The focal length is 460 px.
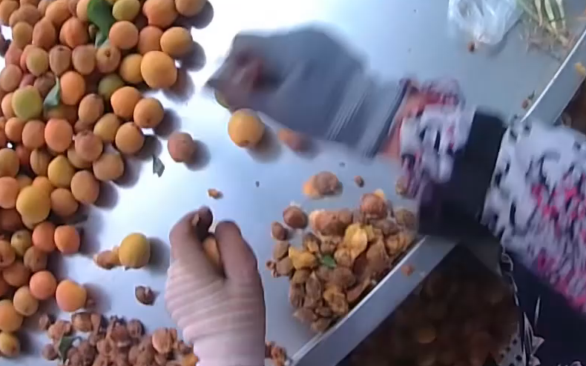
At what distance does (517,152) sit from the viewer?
0.259 m

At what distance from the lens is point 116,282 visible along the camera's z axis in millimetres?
509

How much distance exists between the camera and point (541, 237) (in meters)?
0.254

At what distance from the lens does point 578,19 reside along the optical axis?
41.8 centimetres

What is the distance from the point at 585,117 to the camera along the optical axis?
22.90 inches

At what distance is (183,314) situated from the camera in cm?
33.8

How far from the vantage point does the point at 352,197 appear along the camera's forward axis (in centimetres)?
46.0

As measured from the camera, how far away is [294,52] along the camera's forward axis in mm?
273
